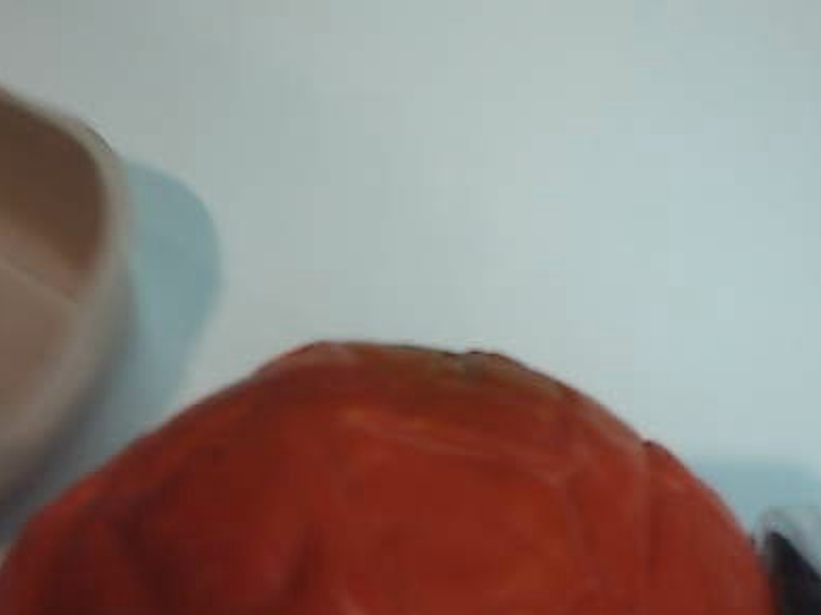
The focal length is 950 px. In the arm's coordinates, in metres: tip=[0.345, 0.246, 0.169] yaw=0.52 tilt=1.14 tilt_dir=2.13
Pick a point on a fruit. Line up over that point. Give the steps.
Fruit: at (375, 525)
Where the gripper would land: (421, 555)
Offset right in the image ≈ 0.001 m
Offset up in the image ≈ -0.005 m (measured in the arm's xy plane; from this camera angle, the point appears above the landing spot)
Image right, in the arm's axes = (cos(yaw), sin(yaw)) = (cos(0.52), sin(0.52)) = (0.868, 0.497)
Image up, in the arm's axes = (-sin(yaw), cos(yaw)) = (-0.497, 0.868)
Move = offset right · image right + offset up · image up = 0.001 · (0.868, 0.497) + (-0.005) · (-0.497, 0.868) = (0.003, -0.004) m
Target = tip + move = (0.345, 0.246) + (0.003, -0.004) = (0.348, 0.242) m
Length of the move = √(0.003² + (-0.004)²) = 0.005 m
Lined up before the move (within 0.02 m)? 0.005 < 0.02, so yes
